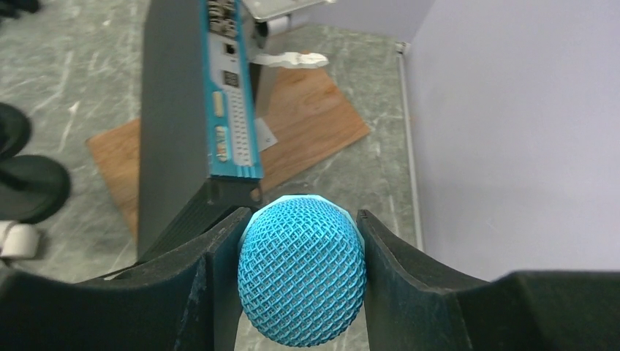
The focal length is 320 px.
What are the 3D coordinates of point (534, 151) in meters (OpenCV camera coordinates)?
(0.267, -0.028, 0.383)

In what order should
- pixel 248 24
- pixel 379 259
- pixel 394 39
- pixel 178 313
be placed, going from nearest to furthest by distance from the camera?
pixel 178 313 → pixel 379 259 → pixel 248 24 → pixel 394 39

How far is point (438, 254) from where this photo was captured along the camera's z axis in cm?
55.3

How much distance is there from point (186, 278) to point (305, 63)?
1.168 feet

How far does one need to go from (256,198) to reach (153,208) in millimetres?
194

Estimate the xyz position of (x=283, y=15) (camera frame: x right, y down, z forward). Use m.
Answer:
(-0.036, -0.175, 0.350)

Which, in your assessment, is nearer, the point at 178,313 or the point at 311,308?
the point at 178,313

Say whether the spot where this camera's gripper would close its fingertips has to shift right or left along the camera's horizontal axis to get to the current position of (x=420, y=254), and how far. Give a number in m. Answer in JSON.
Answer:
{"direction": "right", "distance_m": 0.035}

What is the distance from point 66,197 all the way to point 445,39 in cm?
70.3

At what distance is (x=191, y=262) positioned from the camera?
3.26 inches

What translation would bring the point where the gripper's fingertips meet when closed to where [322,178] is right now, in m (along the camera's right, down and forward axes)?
(0.017, -0.010, 0.419)

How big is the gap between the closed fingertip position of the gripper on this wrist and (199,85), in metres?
0.175

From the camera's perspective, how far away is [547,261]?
354 millimetres

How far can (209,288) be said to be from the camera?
0.091 metres

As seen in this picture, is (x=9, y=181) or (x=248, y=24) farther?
(x=9, y=181)

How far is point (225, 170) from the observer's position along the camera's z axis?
23.5 centimetres

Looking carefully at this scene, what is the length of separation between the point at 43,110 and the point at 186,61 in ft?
1.281

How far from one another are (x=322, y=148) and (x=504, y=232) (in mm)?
315

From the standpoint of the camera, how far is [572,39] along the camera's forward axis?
0.348 metres

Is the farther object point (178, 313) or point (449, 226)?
point (449, 226)

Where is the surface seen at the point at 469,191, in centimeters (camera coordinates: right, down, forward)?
(24.0, 2.7, 49.5)

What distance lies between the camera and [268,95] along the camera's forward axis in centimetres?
47.6

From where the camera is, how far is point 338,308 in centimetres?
10.2

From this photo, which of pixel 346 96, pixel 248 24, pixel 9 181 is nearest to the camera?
pixel 248 24

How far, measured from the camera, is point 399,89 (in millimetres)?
682

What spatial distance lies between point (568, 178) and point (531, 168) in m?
0.049

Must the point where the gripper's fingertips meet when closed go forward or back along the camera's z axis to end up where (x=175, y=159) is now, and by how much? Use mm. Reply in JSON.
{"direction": "forward", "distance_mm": 157}
